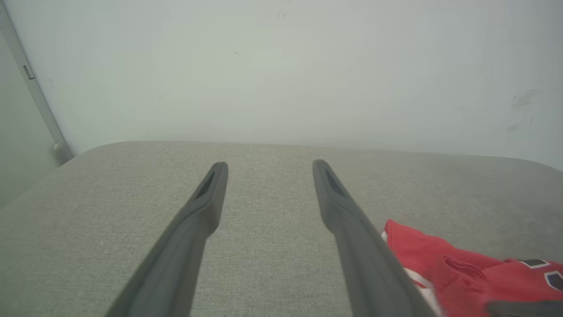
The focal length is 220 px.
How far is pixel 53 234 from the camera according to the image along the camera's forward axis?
9.47 inches

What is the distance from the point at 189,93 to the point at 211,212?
0.587 metres

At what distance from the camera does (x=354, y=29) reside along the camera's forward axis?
509 mm

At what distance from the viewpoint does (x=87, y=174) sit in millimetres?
348

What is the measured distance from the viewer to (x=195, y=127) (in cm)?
64.2

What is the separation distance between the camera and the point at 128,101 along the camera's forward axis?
603 millimetres

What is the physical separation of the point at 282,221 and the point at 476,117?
712mm

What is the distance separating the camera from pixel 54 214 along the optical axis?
0.268 m

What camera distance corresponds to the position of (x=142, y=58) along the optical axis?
21.37 inches

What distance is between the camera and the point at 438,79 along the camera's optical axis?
0.572 metres

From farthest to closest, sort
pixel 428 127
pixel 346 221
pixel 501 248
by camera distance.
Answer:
pixel 428 127 → pixel 501 248 → pixel 346 221

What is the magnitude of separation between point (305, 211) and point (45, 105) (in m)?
0.819

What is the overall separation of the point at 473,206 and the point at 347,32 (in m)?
0.438

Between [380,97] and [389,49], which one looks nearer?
[389,49]

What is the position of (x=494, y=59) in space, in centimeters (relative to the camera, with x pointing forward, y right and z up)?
(54.5, 57.3, 24.6)

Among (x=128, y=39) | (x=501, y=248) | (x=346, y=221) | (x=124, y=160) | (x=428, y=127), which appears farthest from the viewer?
(x=428, y=127)

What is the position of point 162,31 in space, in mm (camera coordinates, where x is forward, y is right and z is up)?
(510, -281, 289)

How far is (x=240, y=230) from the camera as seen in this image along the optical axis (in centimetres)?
26.0

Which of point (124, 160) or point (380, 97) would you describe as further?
point (380, 97)

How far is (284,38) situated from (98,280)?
1.778 feet

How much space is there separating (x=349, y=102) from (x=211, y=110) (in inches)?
15.22

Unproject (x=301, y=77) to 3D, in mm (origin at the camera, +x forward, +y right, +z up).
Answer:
(565, 57, 195)
